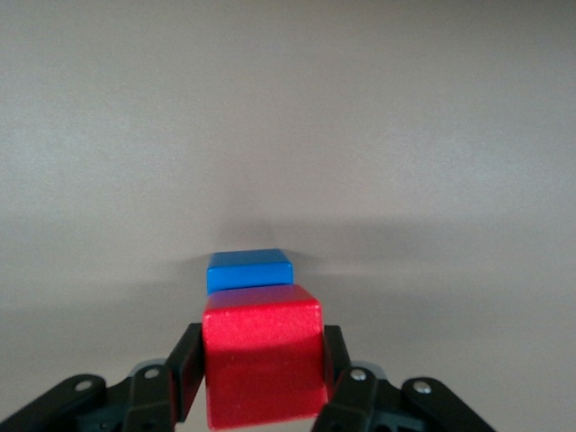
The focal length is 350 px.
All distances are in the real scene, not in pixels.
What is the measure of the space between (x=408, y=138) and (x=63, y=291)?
264 millimetres

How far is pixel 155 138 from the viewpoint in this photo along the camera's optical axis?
0.761 feet

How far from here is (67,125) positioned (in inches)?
8.81

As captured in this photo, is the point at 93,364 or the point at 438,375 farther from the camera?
the point at 438,375

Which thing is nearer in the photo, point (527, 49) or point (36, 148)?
point (36, 148)

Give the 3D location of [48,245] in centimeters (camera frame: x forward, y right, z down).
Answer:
(22.8, -16.0, 1.8)

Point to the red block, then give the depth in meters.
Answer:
[262, 364], 0.142 meters

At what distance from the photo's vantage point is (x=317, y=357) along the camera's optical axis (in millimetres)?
146

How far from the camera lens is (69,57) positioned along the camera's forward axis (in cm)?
22.1

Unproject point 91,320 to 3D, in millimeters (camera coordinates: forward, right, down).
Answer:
(235, -136, 71)

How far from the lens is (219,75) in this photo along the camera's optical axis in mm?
234

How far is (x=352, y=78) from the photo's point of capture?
247 mm

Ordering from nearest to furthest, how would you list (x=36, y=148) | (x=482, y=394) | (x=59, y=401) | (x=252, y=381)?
(x=59, y=401) < (x=252, y=381) < (x=36, y=148) < (x=482, y=394)

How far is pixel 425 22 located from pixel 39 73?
265mm

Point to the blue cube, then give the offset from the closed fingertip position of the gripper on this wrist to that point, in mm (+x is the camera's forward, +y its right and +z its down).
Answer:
[250,269], offset (31, -11, -31)

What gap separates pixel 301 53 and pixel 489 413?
1.052 ft

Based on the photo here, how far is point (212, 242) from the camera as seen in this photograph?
9.56 inches

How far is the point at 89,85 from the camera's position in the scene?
0.224m

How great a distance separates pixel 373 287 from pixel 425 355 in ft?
0.236
